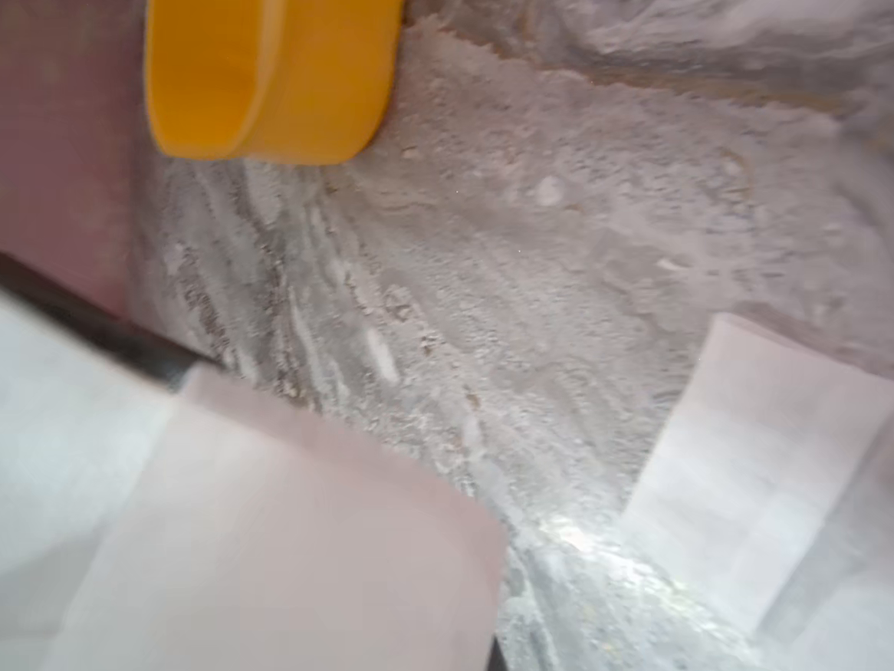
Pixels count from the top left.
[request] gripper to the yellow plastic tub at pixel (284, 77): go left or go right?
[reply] Left!
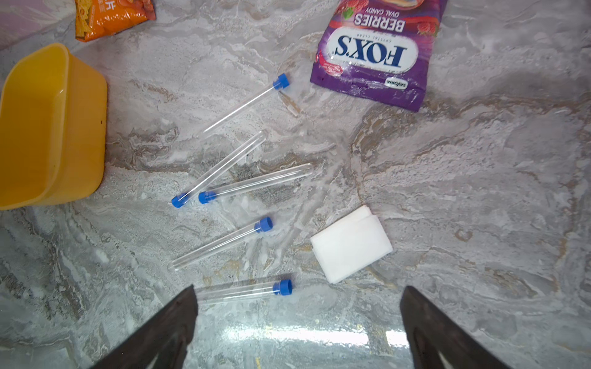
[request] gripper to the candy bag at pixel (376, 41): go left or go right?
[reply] Right!
